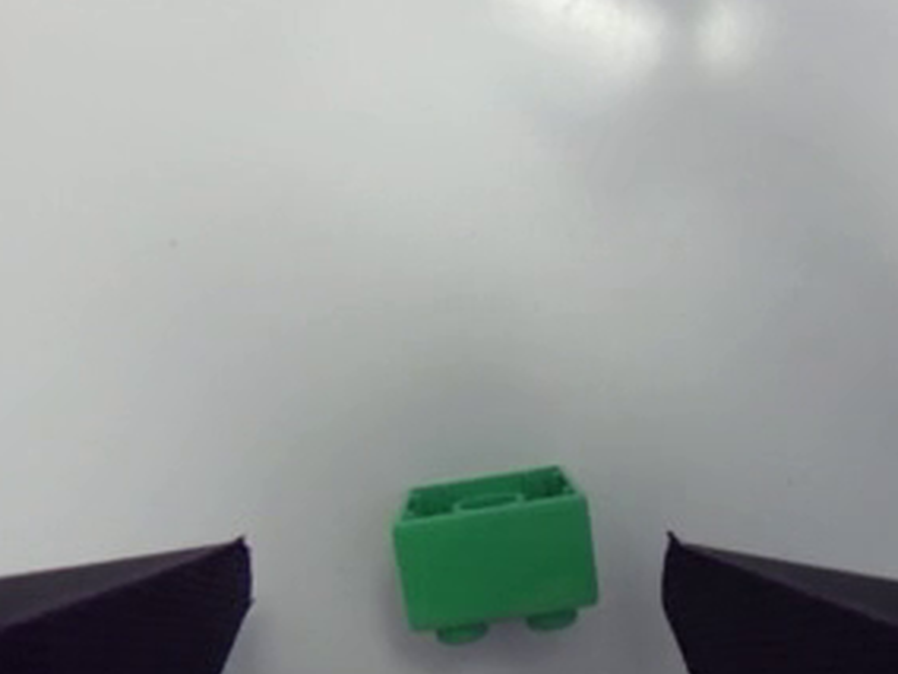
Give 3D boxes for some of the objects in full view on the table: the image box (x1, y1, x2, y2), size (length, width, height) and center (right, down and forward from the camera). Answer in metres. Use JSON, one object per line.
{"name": "green toy brick", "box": [392, 468, 598, 642], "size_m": [0.034, 0.026, 0.023], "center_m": [0.009, 0.040, 0.130]}

